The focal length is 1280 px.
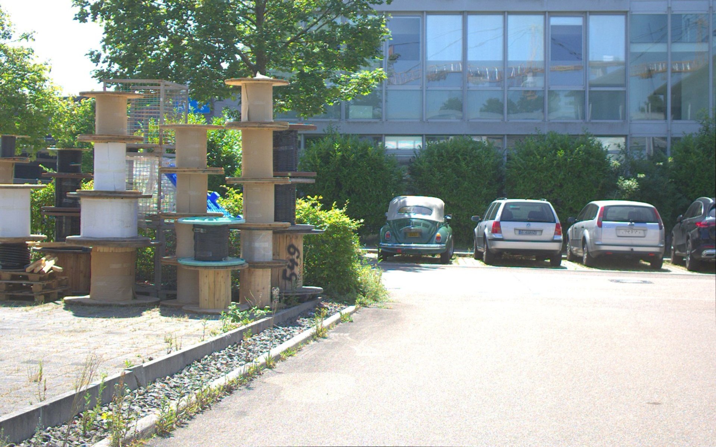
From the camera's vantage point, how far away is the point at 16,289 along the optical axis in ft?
52.0

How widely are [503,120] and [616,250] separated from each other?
10713 mm

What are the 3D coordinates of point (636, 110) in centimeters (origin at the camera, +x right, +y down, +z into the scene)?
(828, -317, 3765)

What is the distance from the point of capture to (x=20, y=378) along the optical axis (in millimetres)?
9636

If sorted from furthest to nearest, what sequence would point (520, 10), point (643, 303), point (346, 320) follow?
point (520, 10) → point (643, 303) → point (346, 320)

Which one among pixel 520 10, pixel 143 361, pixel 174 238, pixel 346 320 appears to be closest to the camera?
pixel 143 361

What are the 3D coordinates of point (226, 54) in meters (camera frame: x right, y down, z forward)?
(-2.71, -3.44, 26.80)

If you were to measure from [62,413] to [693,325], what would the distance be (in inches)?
389

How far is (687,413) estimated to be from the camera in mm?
9279

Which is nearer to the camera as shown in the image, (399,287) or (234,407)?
(234,407)

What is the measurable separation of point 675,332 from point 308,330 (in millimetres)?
4247

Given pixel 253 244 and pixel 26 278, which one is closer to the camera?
pixel 26 278

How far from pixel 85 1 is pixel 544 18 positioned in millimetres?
14563

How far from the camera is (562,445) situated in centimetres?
814

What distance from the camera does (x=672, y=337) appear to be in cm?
1434

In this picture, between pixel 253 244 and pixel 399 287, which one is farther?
pixel 399 287

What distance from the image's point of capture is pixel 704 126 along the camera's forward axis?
123 ft

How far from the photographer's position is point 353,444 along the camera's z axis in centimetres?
814

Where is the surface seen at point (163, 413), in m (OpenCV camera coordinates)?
(-1.33, 1.33, 8.81)

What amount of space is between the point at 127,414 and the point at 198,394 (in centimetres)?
221

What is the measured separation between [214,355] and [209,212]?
4.71 metres

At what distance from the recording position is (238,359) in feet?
37.8

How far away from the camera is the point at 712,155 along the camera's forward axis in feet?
110
